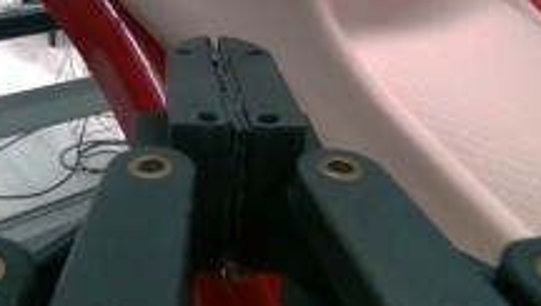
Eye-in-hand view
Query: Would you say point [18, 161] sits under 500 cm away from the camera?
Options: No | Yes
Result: Yes
